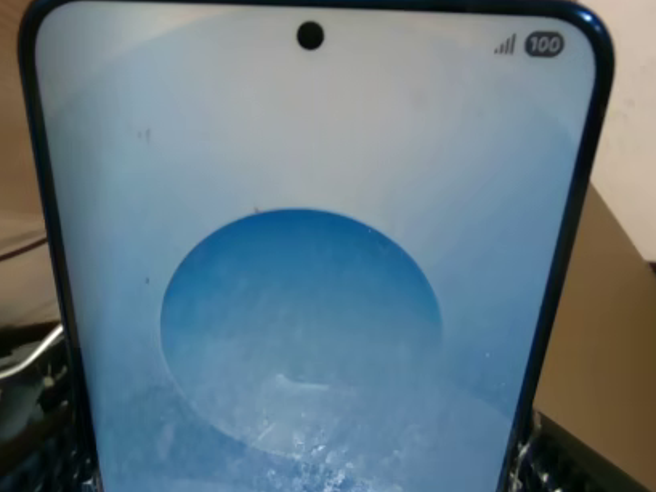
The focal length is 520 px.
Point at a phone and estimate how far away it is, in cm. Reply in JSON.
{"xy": [313, 148], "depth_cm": 6.8}
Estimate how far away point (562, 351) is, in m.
0.84
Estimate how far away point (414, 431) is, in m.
0.08
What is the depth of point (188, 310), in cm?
7.7
